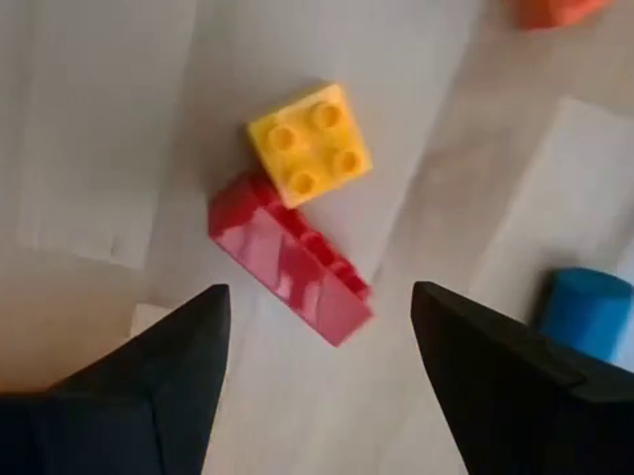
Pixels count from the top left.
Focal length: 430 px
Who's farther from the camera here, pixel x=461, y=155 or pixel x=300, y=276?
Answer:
pixel x=461, y=155
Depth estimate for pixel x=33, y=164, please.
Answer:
13.8 cm
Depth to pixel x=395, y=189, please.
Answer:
17.4 cm
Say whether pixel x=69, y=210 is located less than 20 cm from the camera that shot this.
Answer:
yes
